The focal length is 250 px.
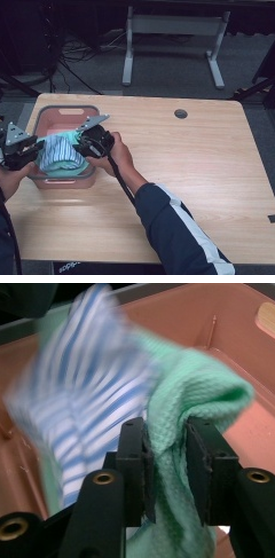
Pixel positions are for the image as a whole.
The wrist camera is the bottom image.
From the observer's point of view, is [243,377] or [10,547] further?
[243,377]

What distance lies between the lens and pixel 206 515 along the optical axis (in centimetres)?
7.5

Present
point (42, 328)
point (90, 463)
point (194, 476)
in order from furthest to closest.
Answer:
point (42, 328) > point (90, 463) > point (194, 476)

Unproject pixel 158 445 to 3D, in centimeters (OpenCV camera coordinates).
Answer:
(0.8, 0.9, 9.5)

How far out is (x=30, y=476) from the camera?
20.5 cm

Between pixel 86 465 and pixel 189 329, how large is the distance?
8.25 inches

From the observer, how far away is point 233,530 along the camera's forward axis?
7.2cm

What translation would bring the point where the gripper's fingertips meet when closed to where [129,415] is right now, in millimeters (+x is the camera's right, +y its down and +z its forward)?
(-16, -9, 4)

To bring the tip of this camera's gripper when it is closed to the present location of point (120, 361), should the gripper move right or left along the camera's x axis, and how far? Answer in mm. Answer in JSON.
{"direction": "left", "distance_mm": 21}

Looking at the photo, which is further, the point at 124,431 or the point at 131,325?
the point at 131,325

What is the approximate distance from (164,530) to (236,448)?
5.66 inches

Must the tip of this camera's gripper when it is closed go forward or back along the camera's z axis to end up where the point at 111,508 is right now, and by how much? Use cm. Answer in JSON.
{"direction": "back", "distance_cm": 5.6}

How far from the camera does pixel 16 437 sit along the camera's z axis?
223 mm

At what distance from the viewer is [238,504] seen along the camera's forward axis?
65 mm

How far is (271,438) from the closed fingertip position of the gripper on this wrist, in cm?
15.1

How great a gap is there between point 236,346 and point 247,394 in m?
0.173

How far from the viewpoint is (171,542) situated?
0.092 metres

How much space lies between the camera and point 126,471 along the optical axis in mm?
72

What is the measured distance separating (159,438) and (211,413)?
26 millimetres

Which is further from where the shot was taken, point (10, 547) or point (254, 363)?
point (254, 363)

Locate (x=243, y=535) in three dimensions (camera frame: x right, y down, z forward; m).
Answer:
(0.028, 0.030, 0.064)

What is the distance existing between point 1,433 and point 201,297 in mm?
224

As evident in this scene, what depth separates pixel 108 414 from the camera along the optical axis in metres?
0.124

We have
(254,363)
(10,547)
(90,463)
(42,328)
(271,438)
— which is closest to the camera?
(10,547)

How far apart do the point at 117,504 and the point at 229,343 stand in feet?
0.837

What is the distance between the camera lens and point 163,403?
101mm

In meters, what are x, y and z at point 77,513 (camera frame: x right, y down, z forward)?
(-0.013, 0.021, 0.055)
